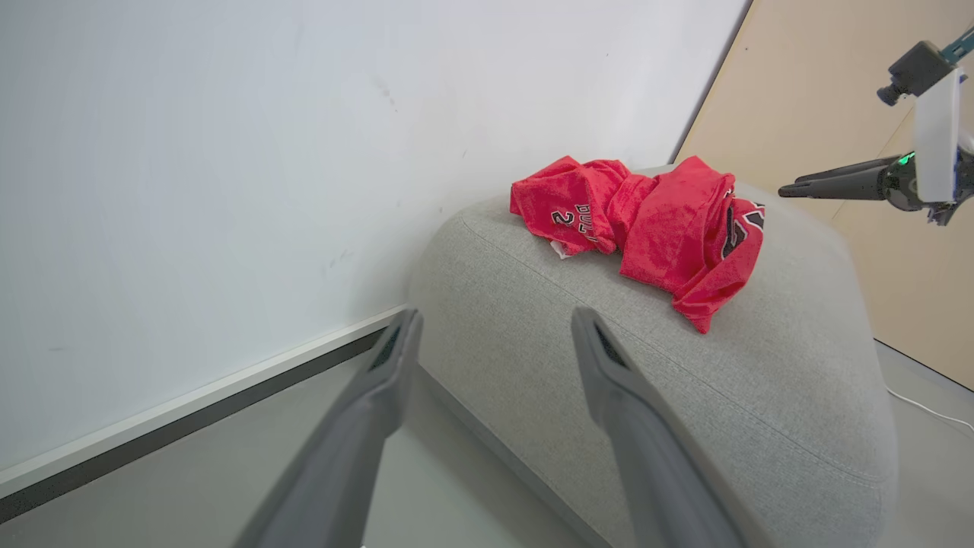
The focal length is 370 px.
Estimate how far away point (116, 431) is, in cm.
39.6
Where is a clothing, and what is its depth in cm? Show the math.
Position in the image: (685, 229)
Edges: (557, 161), (750, 273)
Size in pixels = sqrt((750 - 557)^2 + (273 - 161)^2) = 223 px
Physical size: about 23.4 cm
Depth = focal length * physical size / size in pixels = 370 * 23.4 / 223 = 38.8 cm
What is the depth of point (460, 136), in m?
0.585
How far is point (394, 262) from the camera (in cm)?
62.8
